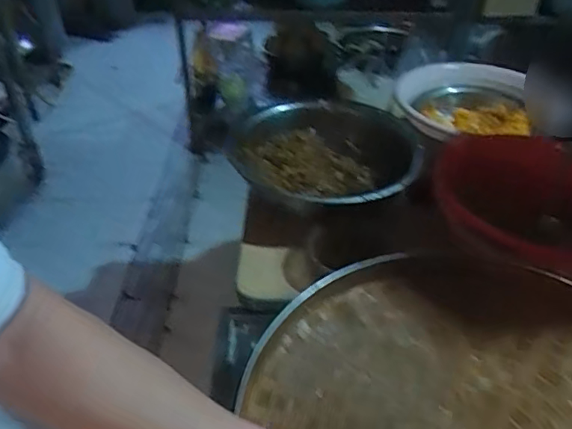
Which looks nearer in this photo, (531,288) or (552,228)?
(531,288)

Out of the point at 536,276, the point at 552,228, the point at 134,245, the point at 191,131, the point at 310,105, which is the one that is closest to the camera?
the point at 536,276

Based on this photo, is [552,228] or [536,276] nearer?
[536,276]

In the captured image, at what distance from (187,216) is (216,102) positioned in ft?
1.998

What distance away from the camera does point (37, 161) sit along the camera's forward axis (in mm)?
2162

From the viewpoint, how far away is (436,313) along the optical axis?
64.8 centimetres

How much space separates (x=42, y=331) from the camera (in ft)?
1.241

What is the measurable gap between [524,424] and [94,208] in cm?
197.3

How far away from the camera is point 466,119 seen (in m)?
1.103

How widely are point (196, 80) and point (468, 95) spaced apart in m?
1.647

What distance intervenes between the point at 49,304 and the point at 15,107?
215.2 cm

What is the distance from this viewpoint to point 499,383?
0.573 meters

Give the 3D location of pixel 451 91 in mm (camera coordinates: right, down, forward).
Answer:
(380, -283, 1193)

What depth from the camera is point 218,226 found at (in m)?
1.990

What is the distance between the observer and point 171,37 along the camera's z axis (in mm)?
2748

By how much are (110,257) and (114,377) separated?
1.639m

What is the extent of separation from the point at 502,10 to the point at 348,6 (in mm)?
726

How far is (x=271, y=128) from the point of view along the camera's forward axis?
108.3 centimetres

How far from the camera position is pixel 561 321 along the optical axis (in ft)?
2.020

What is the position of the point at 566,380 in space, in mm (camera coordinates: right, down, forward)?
(311, 184, 566)

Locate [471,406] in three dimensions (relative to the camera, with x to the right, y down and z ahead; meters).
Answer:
(0.197, 0.204, 0.547)

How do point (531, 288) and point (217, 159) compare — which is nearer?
point (531, 288)

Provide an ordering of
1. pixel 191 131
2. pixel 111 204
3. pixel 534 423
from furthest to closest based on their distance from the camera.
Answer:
1. pixel 191 131
2. pixel 111 204
3. pixel 534 423
